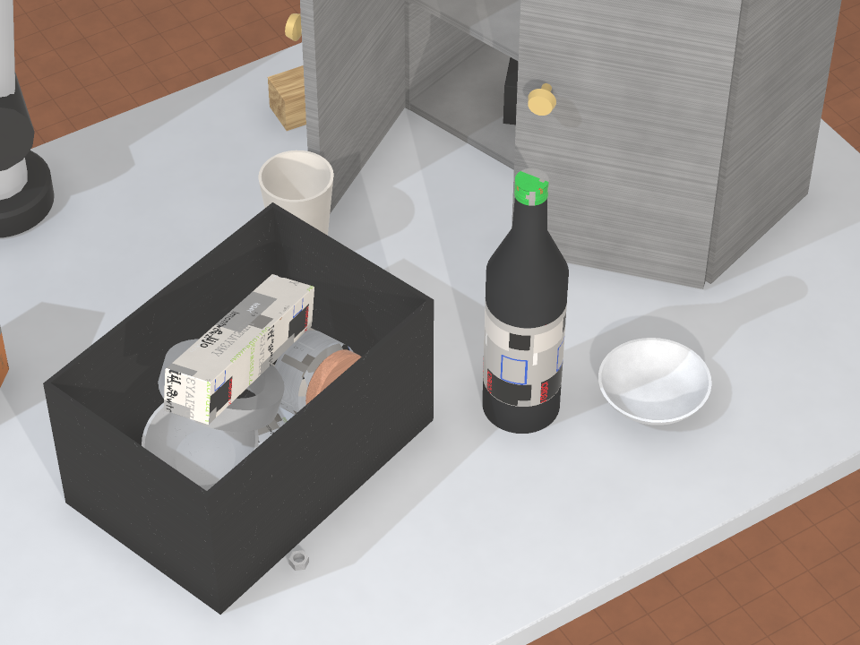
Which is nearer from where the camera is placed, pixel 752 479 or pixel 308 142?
pixel 752 479

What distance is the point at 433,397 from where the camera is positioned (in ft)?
7.028

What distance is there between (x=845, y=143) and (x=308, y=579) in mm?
815

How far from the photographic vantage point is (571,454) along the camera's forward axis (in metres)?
2.138

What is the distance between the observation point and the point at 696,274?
2271 mm

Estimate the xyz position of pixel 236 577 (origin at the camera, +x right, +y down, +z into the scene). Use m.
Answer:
(-0.174, 0.228, 1.999)

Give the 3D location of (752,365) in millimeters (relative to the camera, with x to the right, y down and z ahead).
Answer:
(321, 42, 2217)

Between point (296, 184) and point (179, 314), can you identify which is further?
point (296, 184)

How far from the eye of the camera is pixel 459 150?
243.1 centimetres

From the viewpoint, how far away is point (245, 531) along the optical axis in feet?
6.468

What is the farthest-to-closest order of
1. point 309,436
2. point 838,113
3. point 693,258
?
point 838,113 → point 693,258 → point 309,436

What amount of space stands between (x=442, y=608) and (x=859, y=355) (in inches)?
20.46

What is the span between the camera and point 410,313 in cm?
207.3

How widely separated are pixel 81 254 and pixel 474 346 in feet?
1.397

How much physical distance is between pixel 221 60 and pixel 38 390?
5.578 feet

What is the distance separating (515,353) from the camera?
6.801 ft

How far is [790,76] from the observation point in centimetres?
218.6
